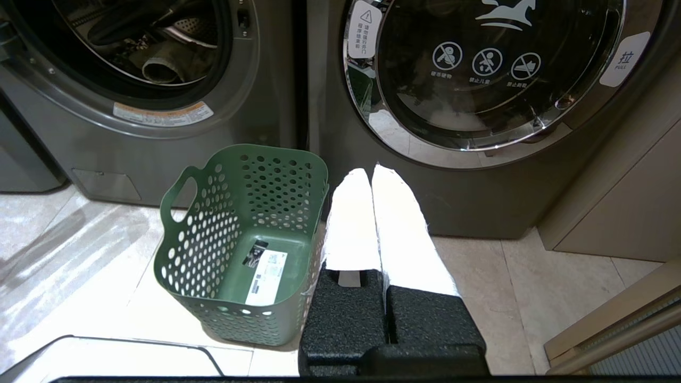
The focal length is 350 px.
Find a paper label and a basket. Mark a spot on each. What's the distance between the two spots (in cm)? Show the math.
Paper label: pixel (266, 276), depth ≈ 91.6 cm
Basket: pixel (244, 240), depth ≈ 97.3 cm
Gap in the image plane ≈ 11.5 cm
Depth gap = 97.3 - 91.6 = 5.7 cm
Straight-line distance = √(gap in the image plane² + depth gap²) = √(11.5² + 5.7²) = 12.8 cm
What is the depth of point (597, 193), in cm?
85.3
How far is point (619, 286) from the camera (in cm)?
98.7
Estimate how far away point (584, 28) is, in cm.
59.3
